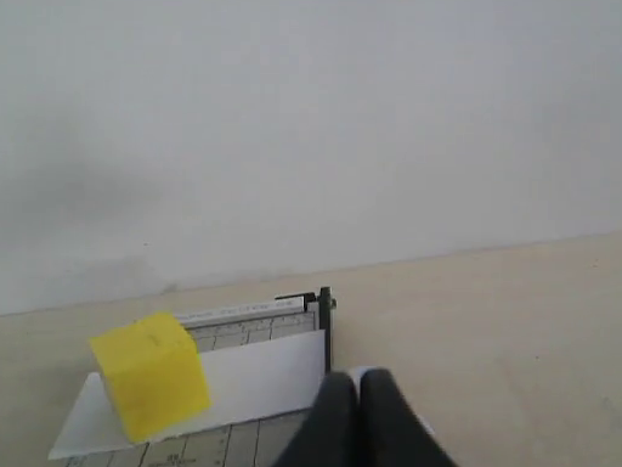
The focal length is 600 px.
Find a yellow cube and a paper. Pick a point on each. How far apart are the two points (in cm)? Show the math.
Yellow cube: pixel (156, 384), depth: about 42.2 cm
Paper: pixel (258, 381), depth: about 47.4 cm
Difference across the image: about 6.3 cm
Depth difference = 47.4 - 42.2 = 5.2 cm
Total distance = sqrt(difference across the image^2 + depth difference^2) = sqrt(6.3^2 + 5.2^2) = 8.2 cm
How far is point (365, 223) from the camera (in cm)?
69.7
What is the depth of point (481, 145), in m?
0.66
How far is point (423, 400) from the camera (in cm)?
48.3
